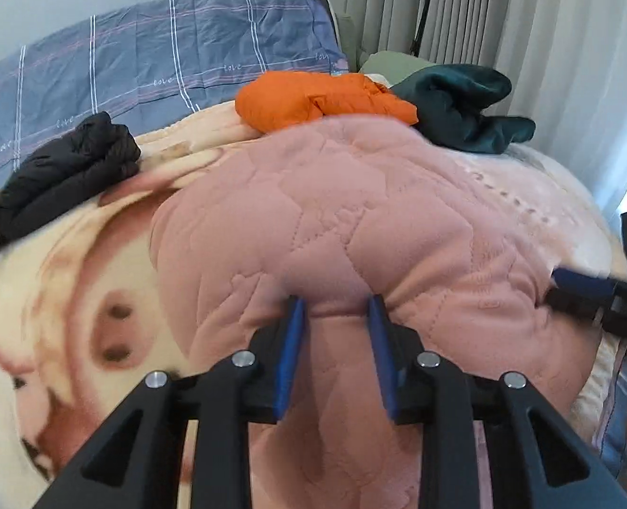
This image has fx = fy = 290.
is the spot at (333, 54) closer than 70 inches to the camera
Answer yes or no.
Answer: yes
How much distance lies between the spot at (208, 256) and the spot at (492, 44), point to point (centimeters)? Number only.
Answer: 122
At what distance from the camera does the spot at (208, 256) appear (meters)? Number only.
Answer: 0.14
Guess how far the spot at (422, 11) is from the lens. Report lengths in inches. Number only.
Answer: 34
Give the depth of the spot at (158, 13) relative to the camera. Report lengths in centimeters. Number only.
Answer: 66
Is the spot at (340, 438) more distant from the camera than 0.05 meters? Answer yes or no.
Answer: yes
